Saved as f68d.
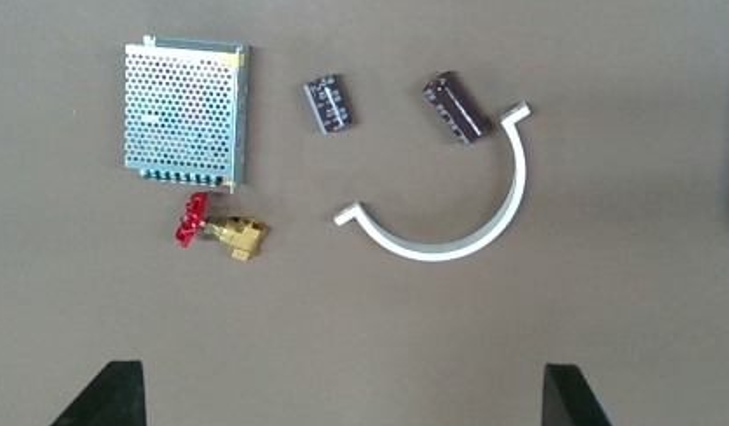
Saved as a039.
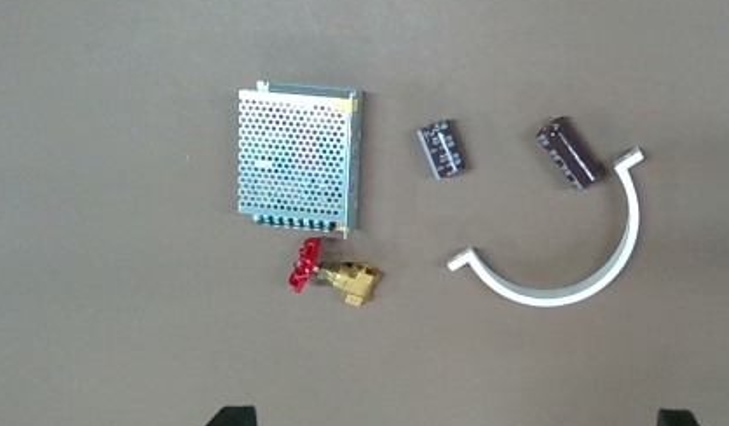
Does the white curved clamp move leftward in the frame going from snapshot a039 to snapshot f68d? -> Yes
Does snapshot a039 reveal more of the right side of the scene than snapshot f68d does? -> No
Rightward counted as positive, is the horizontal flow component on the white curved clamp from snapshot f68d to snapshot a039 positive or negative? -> Positive
